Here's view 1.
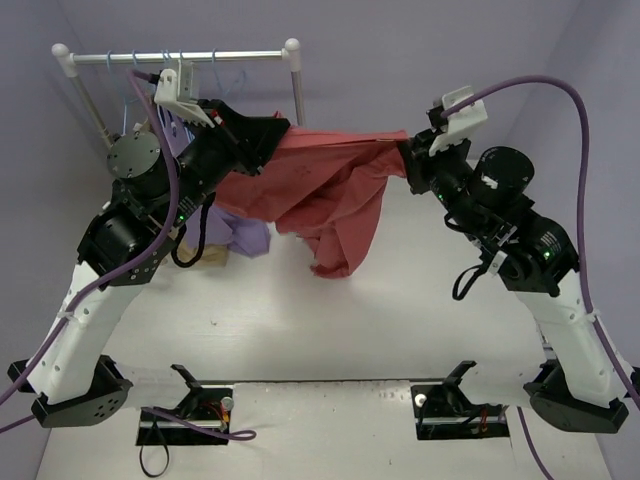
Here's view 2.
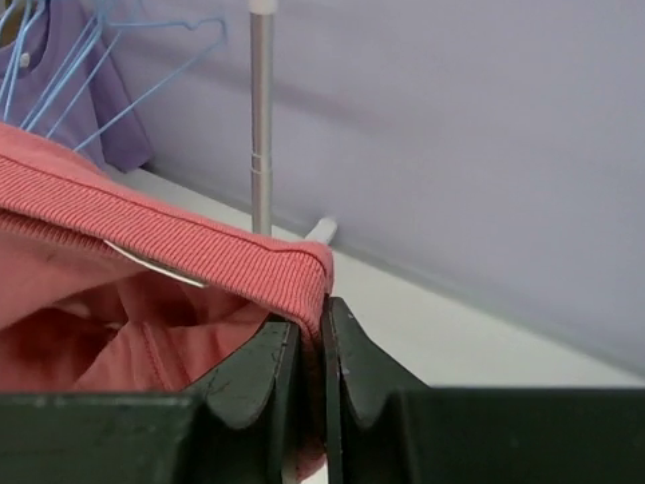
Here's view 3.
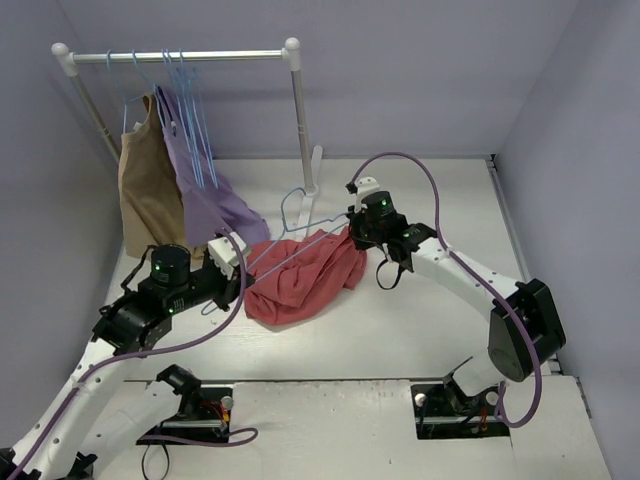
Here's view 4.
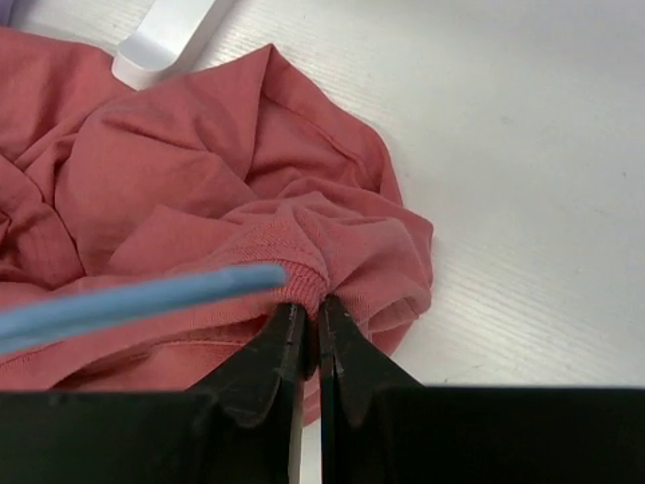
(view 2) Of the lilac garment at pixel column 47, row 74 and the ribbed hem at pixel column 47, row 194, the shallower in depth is the ribbed hem.
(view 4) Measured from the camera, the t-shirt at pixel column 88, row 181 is 23.8 centimeters away.
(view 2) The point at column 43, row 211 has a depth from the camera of 13.6 centimeters.
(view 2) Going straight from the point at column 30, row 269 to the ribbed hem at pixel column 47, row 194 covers 5.8 centimeters.
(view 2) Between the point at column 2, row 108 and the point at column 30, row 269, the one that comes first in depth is the point at column 30, row 269.
